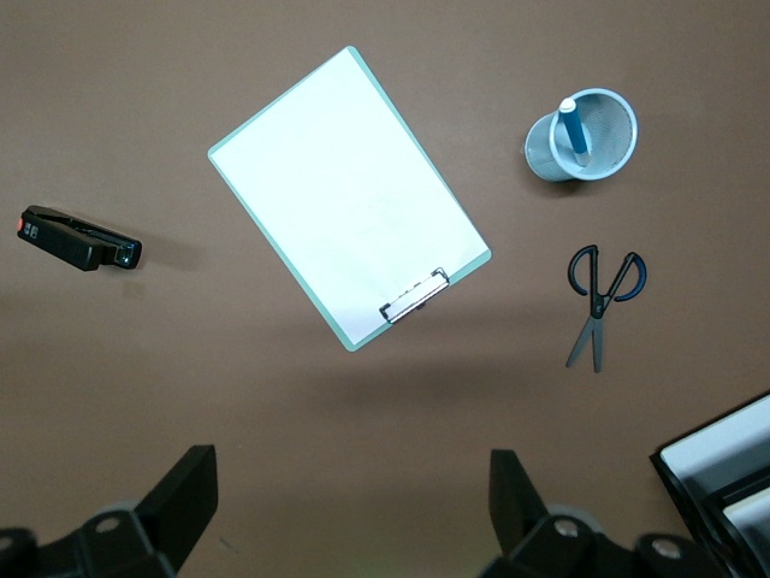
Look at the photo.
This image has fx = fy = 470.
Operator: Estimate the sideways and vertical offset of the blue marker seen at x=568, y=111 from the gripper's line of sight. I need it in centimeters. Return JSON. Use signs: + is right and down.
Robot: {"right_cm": 18.9, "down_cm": -20.0}
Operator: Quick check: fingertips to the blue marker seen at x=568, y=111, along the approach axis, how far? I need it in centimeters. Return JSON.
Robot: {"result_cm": 30.9}
